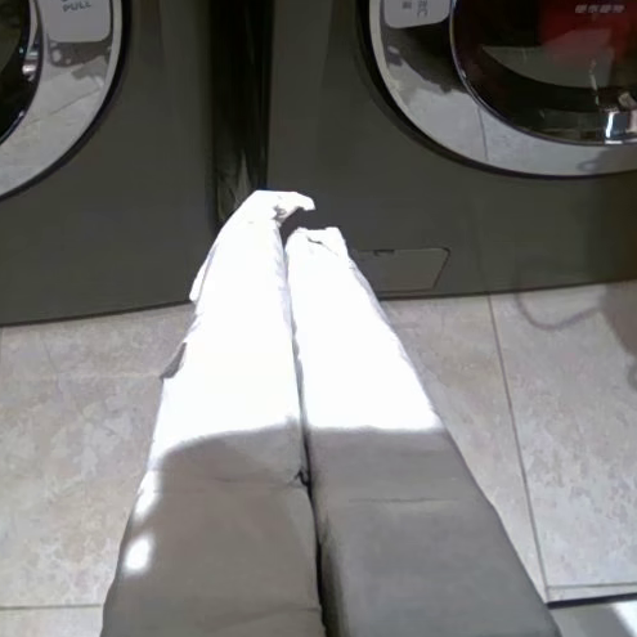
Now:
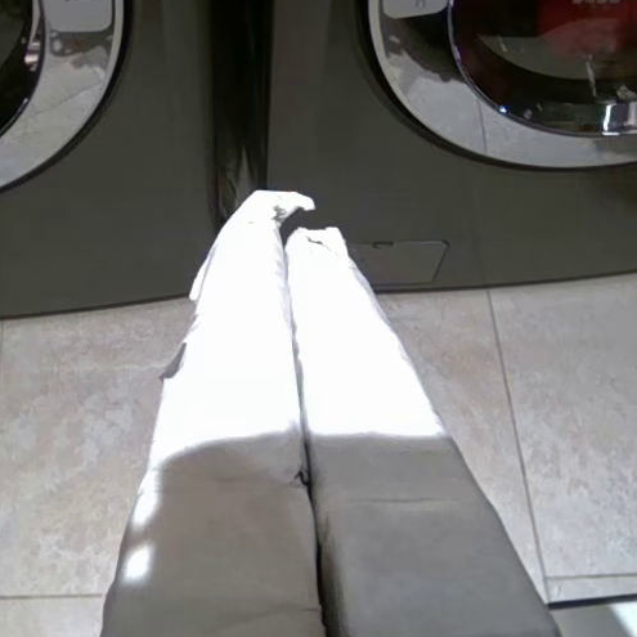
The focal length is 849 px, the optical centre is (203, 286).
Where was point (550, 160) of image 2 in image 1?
[551, 168]
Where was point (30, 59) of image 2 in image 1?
[28, 69]
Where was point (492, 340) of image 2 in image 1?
[493, 347]
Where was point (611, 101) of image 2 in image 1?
[614, 108]
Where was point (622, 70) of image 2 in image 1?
[624, 78]
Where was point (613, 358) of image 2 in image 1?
[614, 365]
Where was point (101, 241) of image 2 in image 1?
[99, 249]
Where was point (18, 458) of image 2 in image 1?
[17, 467]
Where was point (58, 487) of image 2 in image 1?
[57, 496]
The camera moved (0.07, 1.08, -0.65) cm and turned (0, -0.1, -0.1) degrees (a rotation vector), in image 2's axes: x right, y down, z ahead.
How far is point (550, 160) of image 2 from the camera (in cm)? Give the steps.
In image 1: (551, 168)
Lens distortion: small
Without the rotation = (551, 168) rotated by (0, 0.1, 0.1) degrees = (553, 169)
Parallax in y = 169 − 160 = 9 px, too small to triangulate
Depth by eye ≈ 87.9 cm
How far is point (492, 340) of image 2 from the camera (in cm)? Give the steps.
In image 1: (493, 347)
Lens distortion: small
Without the rotation = (493, 347) rotated by (0, 0.1, 0.1) degrees = (495, 348)
Parallax in y = 348 − 340 = 8 px, too small to triangulate
Depth by eye ≈ 114.7 cm
